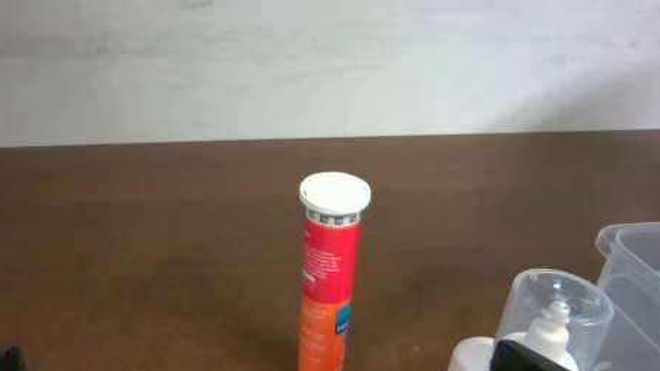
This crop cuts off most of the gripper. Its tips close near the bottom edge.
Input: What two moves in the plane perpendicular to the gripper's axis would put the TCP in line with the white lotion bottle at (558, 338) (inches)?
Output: 4.2 in to the right, then 1.9 in down
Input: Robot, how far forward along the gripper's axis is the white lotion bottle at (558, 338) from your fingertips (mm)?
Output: around 61 mm
